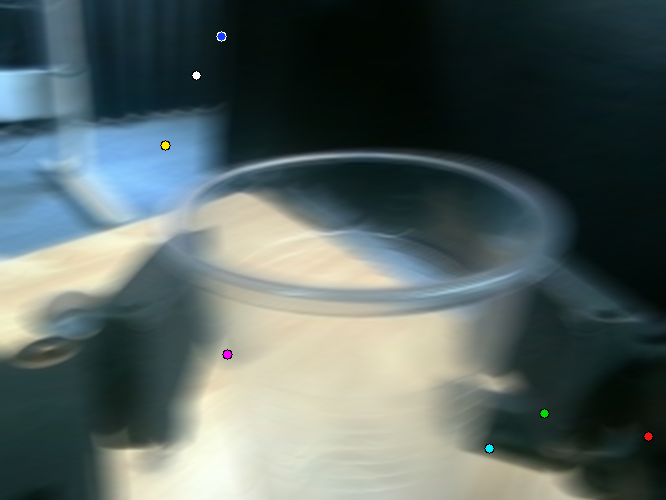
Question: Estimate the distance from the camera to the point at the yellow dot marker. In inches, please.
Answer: 80

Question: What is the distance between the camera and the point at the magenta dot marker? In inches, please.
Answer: 3

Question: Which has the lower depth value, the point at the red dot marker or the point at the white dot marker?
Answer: point at the red dot marker

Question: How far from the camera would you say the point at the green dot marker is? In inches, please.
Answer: 3

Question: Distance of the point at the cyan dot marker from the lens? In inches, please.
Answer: 6

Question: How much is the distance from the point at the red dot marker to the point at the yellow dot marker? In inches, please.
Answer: 86

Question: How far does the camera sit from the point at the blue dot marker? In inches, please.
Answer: 48

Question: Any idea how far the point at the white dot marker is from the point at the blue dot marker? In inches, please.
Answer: 49

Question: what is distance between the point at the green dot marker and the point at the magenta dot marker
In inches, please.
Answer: 2

